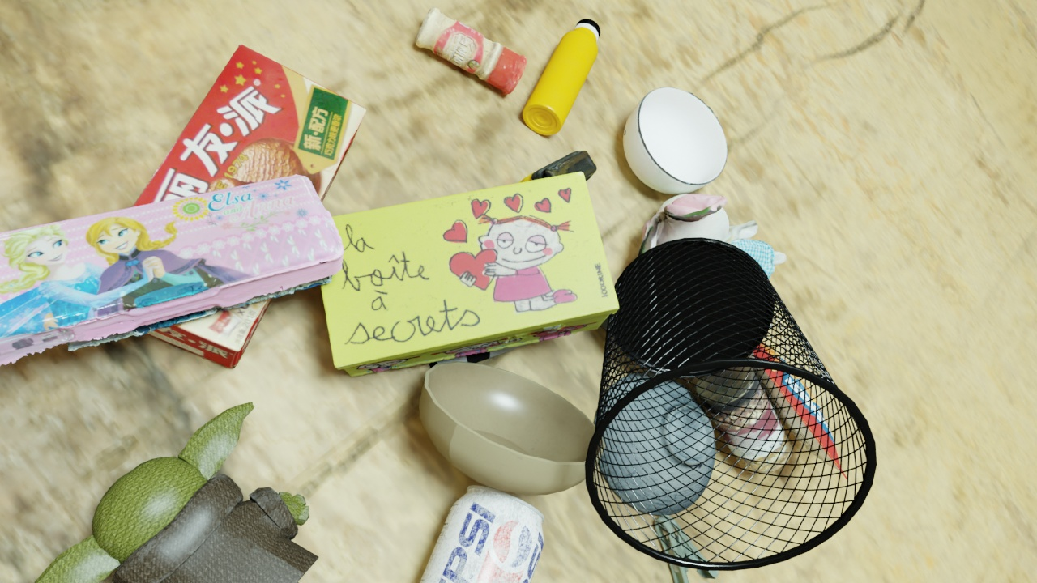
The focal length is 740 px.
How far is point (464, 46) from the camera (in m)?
0.714
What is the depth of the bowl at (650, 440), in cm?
68.8
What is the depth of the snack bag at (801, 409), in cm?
73.9
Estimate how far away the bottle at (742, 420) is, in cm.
71.1
